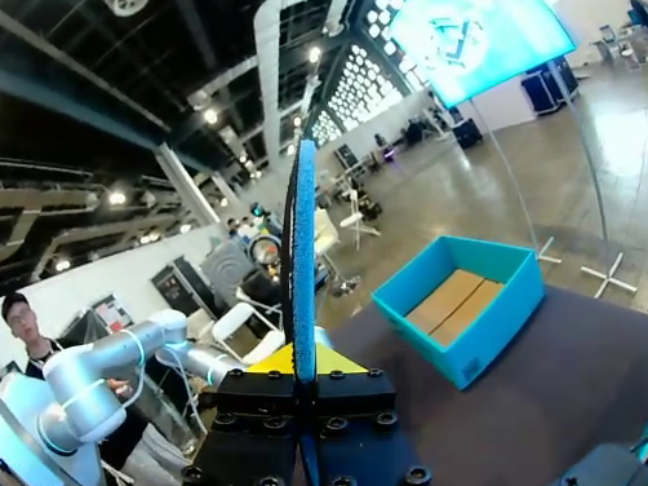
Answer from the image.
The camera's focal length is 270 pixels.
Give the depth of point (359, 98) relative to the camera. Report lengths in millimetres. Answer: 6893
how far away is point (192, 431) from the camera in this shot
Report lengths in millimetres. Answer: 2026
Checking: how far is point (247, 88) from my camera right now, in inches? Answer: 234.0
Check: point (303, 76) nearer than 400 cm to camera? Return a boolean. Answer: False
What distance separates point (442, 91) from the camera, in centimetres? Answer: 133.2
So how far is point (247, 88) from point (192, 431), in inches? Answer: 278.5
